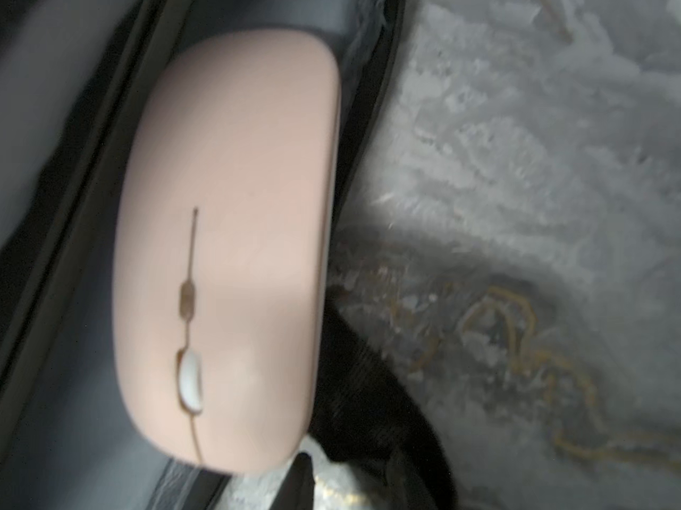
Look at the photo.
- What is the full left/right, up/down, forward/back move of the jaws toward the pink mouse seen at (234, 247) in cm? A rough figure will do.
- 3 centimetres to the left / 6 centimetres up / 1 centimetre forward.
